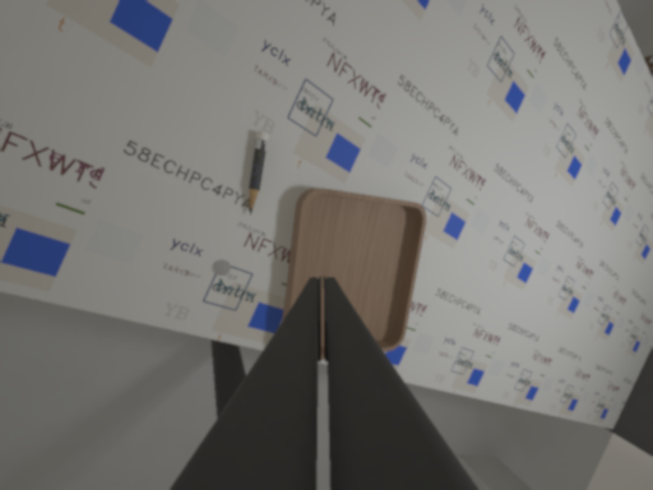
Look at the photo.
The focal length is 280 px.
offset fingertips→the marker, gripper frame, all three axes
Options: right by 7.4 centimeters / up by 1.6 centimeters / forward by 24.6 centimeters | left by 7.4 centimeters / up by 1.6 centimeters / forward by 24.6 centimeters
left by 7.4 centimeters / up by 1.6 centimeters / forward by 24.6 centimeters

sideways offset the coin vs gripper
Options: right by 12.3 centimeters | left by 12.3 centimeters
left by 12.3 centimeters

distance camera the tray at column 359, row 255
Options: 42.6 centimeters | 7.8 centimeters | 24.2 centimeters | 13.8 centimeters
42.6 centimeters

the move, not forward, that aims the claw at the point at column 431, row 78?
Options: right by 16.4 centimeters / up by 12.4 centimeters | left by 16.4 centimeters / down by 12.4 centimeters | left by 16.4 centimeters / up by 12.4 centimeters | right by 16.4 centimeters / down by 12.4 centimeters
right by 16.4 centimeters / up by 12.4 centimeters

